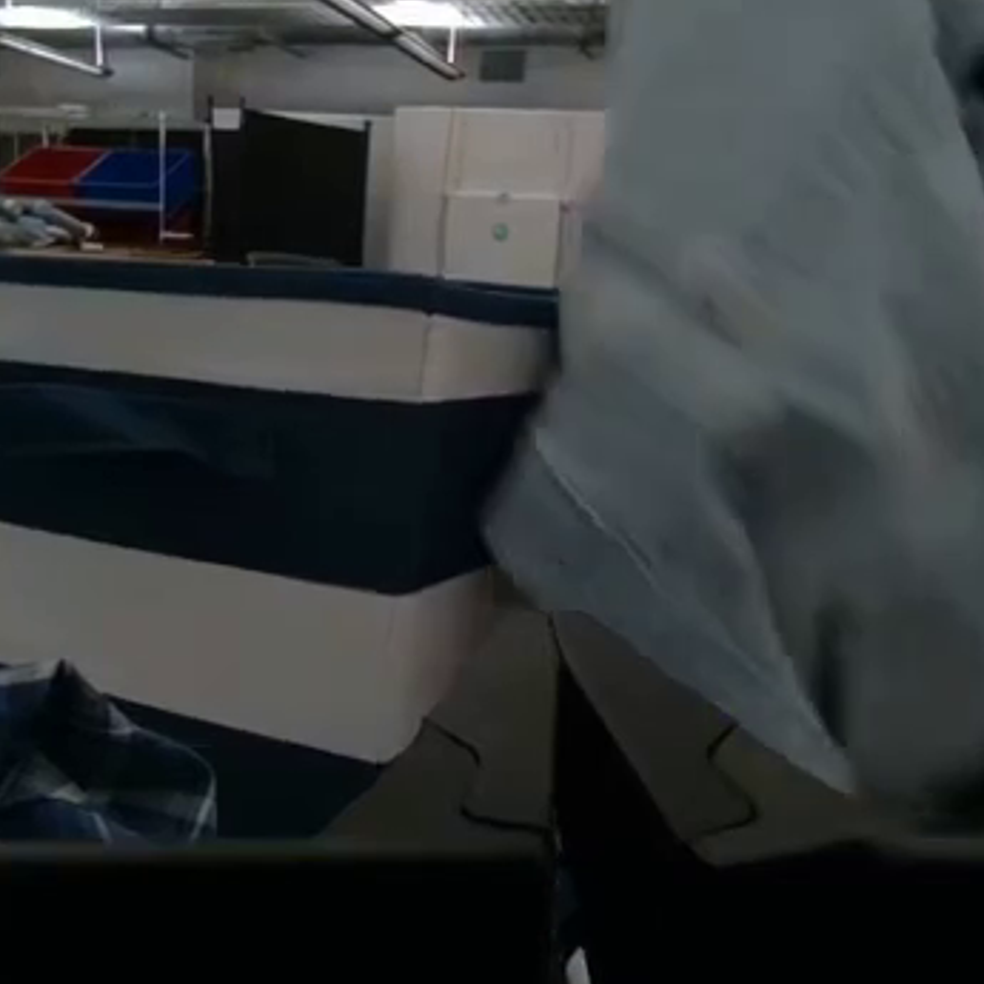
required lateral move for the plaid shirt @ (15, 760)	Left.
Up/down (gripper camera) from the gripper axis to the plaid shirt	Down.
